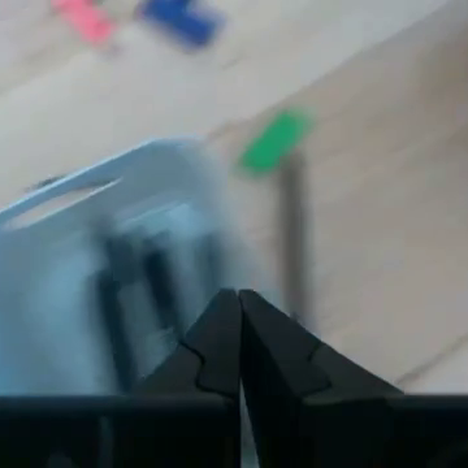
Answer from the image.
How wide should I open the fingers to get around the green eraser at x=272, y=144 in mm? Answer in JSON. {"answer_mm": 21}
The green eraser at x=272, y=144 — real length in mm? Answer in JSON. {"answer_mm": 50}
